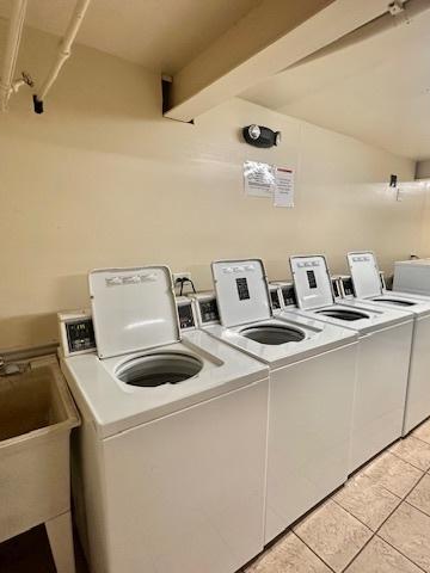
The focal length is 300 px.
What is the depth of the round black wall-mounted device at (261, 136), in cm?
198.0
